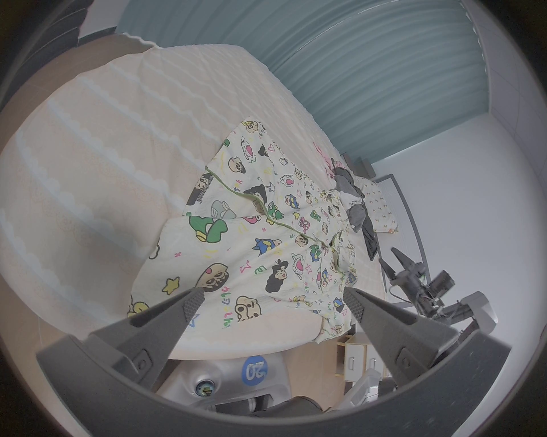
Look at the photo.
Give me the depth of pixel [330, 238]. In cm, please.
About 46.6 centimetres from the camera.

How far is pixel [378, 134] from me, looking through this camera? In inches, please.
Around 55.2 inches.

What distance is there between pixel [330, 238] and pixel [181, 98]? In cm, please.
I get 54.7 centimetres.

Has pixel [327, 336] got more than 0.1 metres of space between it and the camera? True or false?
true

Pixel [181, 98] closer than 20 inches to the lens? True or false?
true

